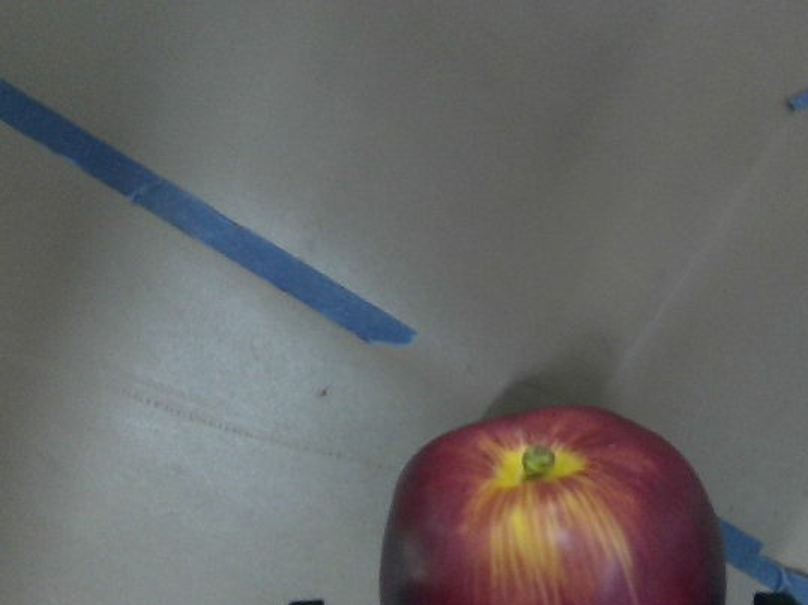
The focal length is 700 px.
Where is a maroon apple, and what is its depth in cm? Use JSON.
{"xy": [551, 562], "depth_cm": 12.2}
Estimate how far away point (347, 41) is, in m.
0.173
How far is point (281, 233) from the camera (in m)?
0.186
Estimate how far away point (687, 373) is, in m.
0.180
